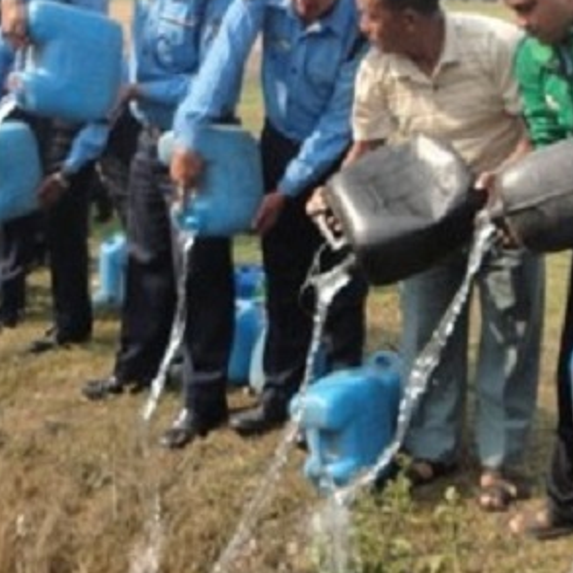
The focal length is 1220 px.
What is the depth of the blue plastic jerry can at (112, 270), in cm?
578.1
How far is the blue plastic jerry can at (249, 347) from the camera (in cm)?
487.1
